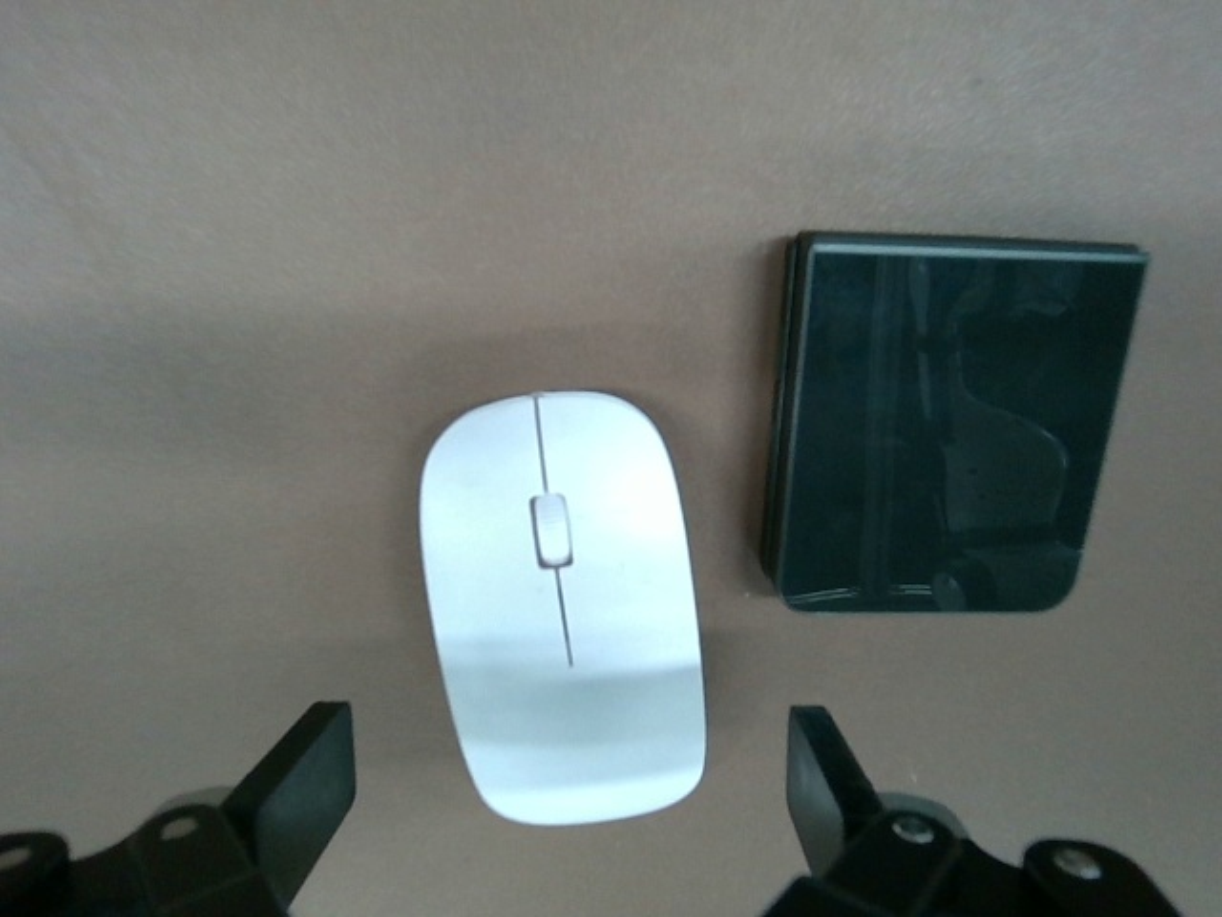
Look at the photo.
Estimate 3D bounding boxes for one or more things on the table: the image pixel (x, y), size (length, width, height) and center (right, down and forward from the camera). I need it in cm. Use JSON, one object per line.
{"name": "white computer mouse", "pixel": [556, 549], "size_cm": [10.3, 5.5, 2.4], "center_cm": [-1.0, 3.6, 17.1]}

